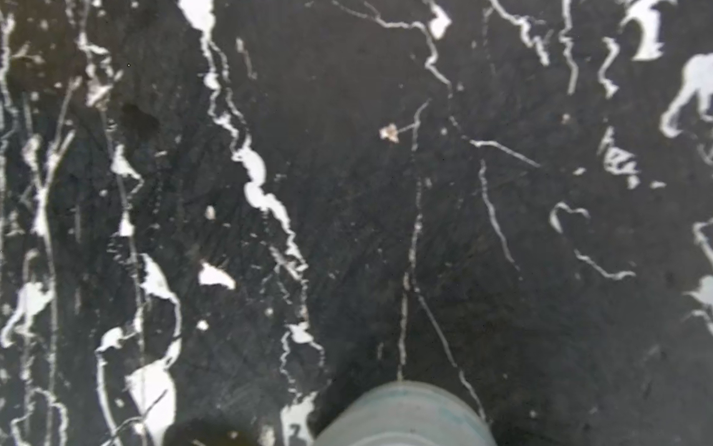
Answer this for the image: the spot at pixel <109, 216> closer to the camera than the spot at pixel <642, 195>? No
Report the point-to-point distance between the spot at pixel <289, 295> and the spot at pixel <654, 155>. A string stretched from the spot at pixel <289, 295> to the spot at pixel <654, 155> would measure 9.6 centimeters.
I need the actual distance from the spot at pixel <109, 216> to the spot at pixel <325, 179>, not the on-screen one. The straight-line distance between the spot at pixel <109, 216> and the spot at pixel <325, 179> is 6.6 centimeters.
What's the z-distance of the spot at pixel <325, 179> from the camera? The spot at pixel <325, 179> sits 11.5 centimeters from the camera.
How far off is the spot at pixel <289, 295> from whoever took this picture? The distance from the camera to the spot at pixel <289, 295> is 11.4 centimeters.
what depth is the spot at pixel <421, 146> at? From the look of it, the spot at pixel <421, 146> is 10.8 centimeters from the camera.
